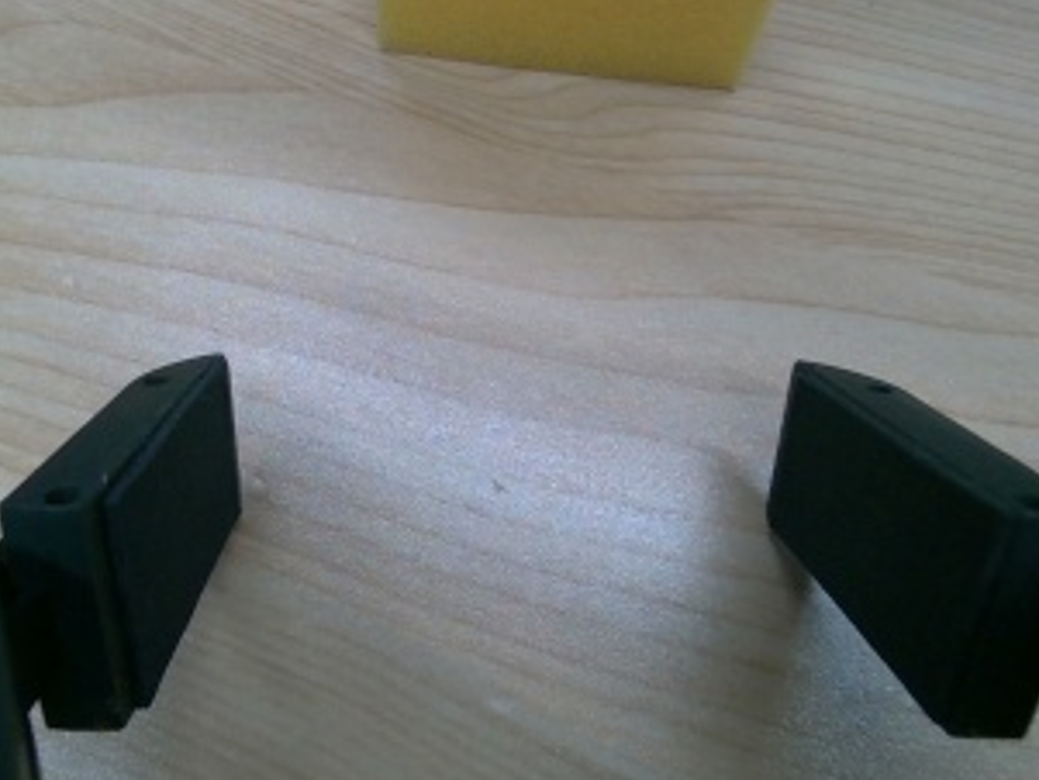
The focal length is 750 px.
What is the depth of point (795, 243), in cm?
12.7
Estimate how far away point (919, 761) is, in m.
0.09
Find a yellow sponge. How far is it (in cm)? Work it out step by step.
Location: (619, 22)
Edges: (381, 25), (757, 25)
Apparent size = 757 − 381 = 376 px
Physical size ≈ 6.7 cm
Distance from the camera = focal length × physical size ÷ apparent size = 750 × 6.7 ÷ 376 = 13.4 cm
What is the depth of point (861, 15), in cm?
15.4
